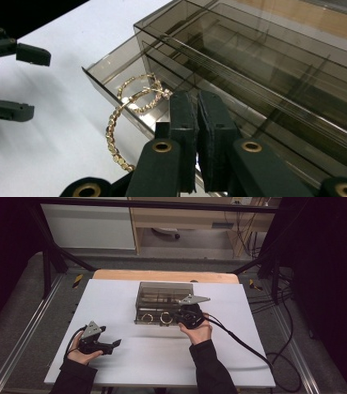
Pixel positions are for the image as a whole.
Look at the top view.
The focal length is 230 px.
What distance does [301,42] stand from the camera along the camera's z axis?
25.5 centimetres

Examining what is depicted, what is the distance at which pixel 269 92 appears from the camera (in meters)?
0.165

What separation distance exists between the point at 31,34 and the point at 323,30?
470mm

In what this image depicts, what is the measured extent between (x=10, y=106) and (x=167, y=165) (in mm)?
239

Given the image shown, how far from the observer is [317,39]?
246 mm

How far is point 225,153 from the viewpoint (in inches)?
2.95

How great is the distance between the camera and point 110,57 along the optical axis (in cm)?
22.1

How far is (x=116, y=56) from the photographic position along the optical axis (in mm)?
227

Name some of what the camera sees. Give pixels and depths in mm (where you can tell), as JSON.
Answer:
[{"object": "thin gold hoop earring", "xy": [116, 135]}, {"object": "smoky transparent organiser box", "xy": [288, 73]}, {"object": "white table", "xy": [53, 143], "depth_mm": 281}, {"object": "open drawer", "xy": [101, 84], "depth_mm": 197}]

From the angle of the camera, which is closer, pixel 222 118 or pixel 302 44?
pixel 222 118

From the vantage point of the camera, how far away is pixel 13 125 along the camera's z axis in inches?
11.98

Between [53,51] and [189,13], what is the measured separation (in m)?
0.254

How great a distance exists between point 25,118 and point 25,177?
0.068 m

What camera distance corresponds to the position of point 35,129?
297 millimetres

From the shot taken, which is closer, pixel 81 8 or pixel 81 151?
pixel 81 151

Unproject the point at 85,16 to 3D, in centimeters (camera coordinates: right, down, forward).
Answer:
(-17.2, -16.0, 45.0)

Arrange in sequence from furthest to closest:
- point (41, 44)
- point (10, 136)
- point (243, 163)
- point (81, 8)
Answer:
1. point (81, 8)
2. point (41, 44)
3. point (10, 136)
4. point (243, 163)

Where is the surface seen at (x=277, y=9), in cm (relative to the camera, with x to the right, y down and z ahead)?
(11.7, -10.1, 26.0)
